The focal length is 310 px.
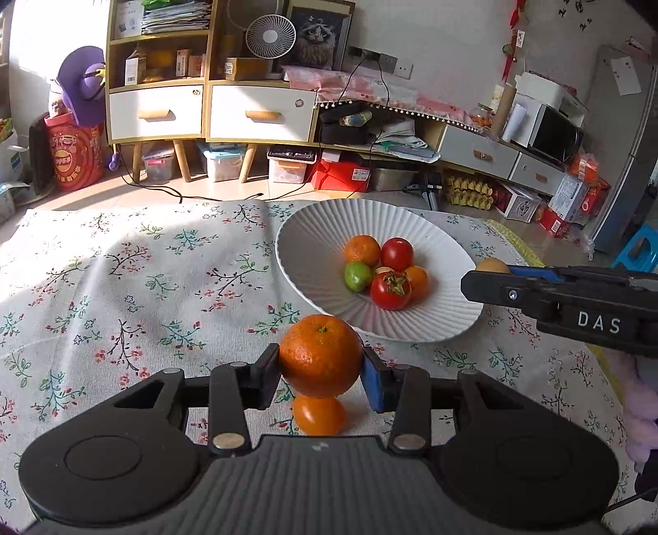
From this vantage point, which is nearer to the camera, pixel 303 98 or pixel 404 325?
pixel 404 325

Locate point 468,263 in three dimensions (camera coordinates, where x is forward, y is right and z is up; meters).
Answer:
(0.310, 0.163, 0.021)

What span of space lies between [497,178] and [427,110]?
544 mm

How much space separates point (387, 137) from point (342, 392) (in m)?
1.172

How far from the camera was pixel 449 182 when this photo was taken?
127.9 cm

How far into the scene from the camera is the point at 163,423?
0.061 metres

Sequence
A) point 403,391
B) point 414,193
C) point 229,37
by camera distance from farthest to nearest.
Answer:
point 414,193
point 229,37
point 403,391

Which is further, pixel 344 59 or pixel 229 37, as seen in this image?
pixel 344 59

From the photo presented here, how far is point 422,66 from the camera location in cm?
110.5

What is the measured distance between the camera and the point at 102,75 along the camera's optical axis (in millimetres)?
696

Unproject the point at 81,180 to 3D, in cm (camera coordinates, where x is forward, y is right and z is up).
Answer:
(93.1, -98.9, 42.0)

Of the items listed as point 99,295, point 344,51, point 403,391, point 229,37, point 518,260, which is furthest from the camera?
point 344,51

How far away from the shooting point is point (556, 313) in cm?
9.8

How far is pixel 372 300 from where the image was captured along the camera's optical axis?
0.290 metres

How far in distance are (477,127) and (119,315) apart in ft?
4.603

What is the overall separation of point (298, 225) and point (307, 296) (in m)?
0.103

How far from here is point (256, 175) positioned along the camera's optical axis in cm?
117.1

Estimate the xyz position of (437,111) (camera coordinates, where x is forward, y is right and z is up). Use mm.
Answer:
(1026, 471, 681)

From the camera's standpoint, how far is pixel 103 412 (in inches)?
2.32

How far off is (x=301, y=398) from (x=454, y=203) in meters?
1.399

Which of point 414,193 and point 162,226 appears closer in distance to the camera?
point 162,226

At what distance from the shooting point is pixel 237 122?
94.0 centimetres

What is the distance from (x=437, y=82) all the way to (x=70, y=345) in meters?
1.596
